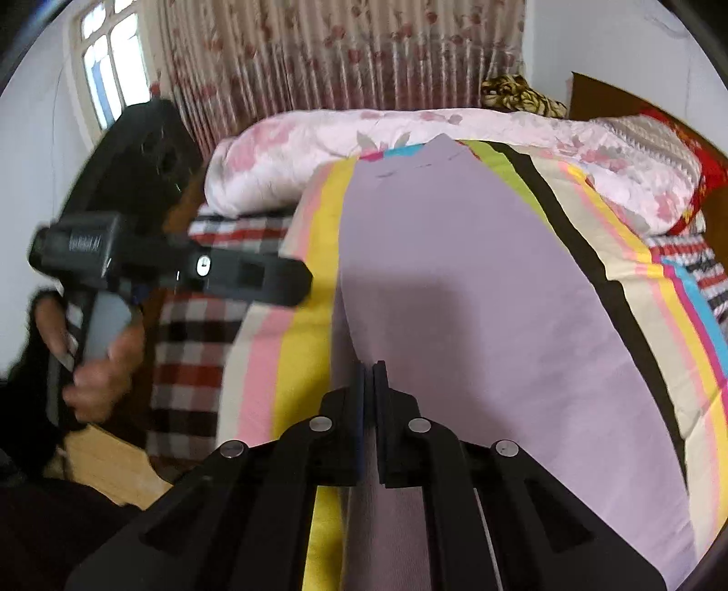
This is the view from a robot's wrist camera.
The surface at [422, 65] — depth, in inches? About 52 in.
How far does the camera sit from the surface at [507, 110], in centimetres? About 131 cm.
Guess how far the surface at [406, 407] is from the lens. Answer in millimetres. About 87 mm.
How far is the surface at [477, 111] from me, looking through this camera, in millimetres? About 844 mm.
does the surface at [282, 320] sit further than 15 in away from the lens No.
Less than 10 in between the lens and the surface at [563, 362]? Yes.
